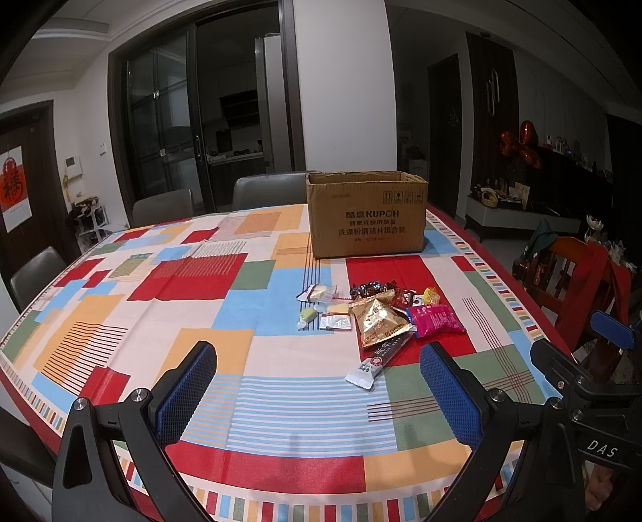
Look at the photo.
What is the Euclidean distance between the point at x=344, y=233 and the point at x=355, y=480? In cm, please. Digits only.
40.3
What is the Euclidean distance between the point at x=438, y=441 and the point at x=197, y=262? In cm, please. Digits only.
57.2
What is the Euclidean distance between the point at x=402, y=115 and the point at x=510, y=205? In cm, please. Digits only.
237.3
